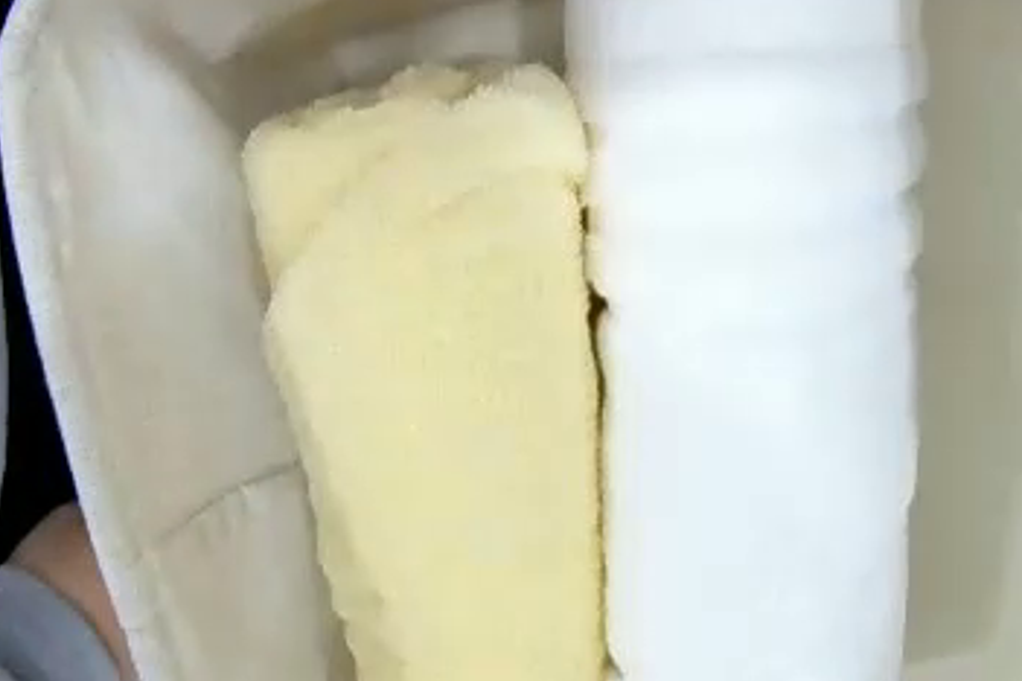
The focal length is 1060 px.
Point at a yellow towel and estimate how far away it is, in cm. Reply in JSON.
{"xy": [417, 205], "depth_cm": 21.3}
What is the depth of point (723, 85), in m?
0.21
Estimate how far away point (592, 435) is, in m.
0.25
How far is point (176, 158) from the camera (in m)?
0.23
